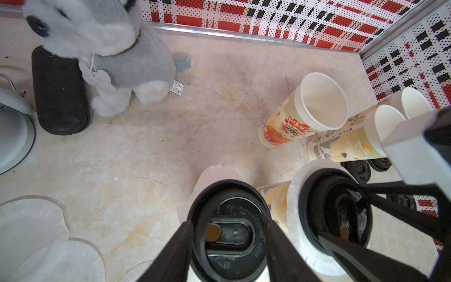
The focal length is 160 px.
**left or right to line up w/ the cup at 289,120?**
right

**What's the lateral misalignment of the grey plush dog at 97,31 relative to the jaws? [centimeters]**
14.6cm left

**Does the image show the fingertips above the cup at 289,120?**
no

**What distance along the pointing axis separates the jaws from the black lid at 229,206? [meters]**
0.042m

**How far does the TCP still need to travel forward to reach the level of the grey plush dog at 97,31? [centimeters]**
14.7cm

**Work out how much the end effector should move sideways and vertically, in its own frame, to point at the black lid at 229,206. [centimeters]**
0.1cm right; 2.9cm down

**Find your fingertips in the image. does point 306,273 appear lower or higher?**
lower

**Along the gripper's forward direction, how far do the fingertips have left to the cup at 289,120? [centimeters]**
19.1cm

